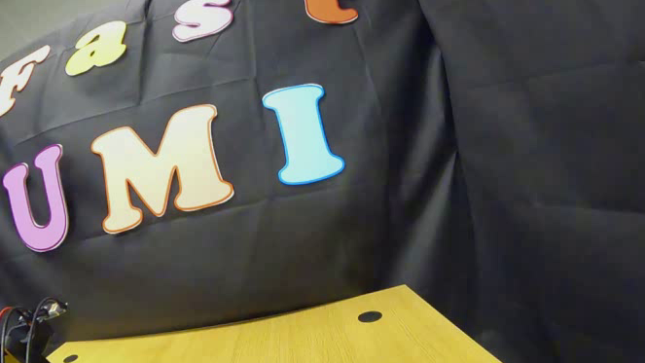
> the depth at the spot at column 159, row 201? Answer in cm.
Approximately 72.8 centimeters.
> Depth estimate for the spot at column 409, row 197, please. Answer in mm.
Approximately 816 millimeters.
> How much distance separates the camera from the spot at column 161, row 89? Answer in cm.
Approximately 79.4 centimeters.
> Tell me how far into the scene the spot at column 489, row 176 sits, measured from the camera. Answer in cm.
Approximately 75.5 centimeters.
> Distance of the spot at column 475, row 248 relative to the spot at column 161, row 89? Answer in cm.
Approximately 106.9 centimeters.
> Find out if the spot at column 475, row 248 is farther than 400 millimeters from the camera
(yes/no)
Yes.
